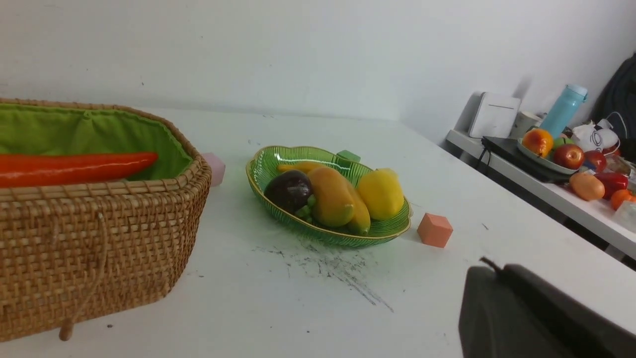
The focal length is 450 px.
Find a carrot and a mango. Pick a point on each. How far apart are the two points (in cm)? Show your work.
Carrot: pixel (27, 170), depth ≈ 36.8 cm
Mango: pixel (334, 208), depth ≈ 58.1 cm
Difference across the image ≈ 26.0 cm
Depth difference = 58.1 - 36.8 = 21.3 cm
Total distance = sqrt(difference across the image^2 + depth difference^2) = sqrt(26.0^2 + 21.3^2) = 33.6 cm
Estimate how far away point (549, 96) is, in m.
1.615
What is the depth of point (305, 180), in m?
0.586
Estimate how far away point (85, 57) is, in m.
0.708
